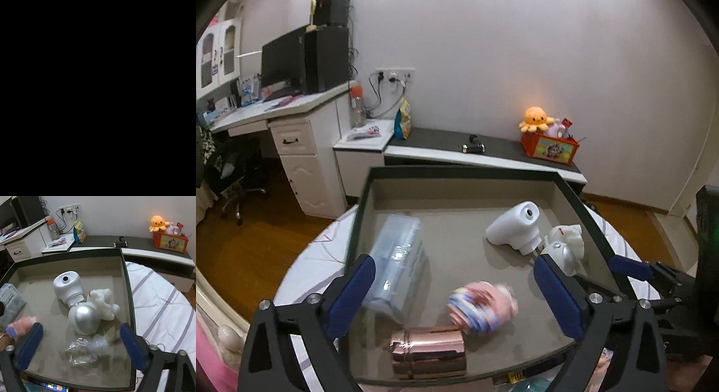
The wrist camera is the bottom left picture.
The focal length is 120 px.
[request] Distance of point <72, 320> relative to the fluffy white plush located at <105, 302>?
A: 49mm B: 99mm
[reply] A
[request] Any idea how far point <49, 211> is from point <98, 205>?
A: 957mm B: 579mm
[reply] B
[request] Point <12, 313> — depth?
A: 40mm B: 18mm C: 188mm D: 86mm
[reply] C
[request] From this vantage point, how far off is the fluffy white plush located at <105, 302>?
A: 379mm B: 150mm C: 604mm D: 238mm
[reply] B
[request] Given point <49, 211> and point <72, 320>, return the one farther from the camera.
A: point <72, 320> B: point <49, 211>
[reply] B
